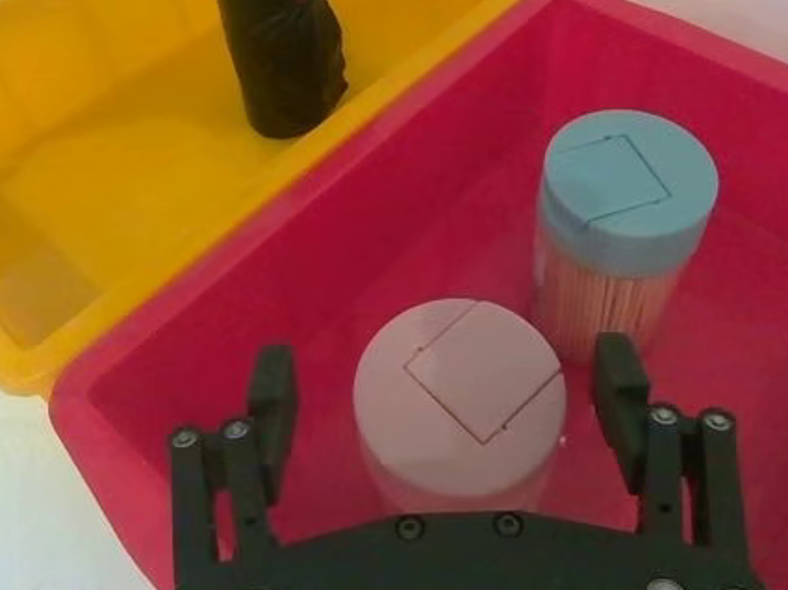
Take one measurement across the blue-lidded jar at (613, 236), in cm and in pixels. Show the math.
Actual span ≈ 4.7 cm
Edge pixels: (540, 233), (699, 241)
Span in pixels = √((699 − 540)² + (241 − 233)²) = 159 px
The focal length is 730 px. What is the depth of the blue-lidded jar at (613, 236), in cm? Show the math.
Distance = focal length × actual span / span in pixels = 730 × 4.7 / 159 = 21.6 cm
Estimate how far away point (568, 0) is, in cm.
30.3
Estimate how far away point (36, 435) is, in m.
0.260
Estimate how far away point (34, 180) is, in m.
0.346
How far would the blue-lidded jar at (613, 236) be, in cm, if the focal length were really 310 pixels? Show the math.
Distance = focal length × actual span / span in pixels = 310 × 4.7 / 159 = 9.2 cm
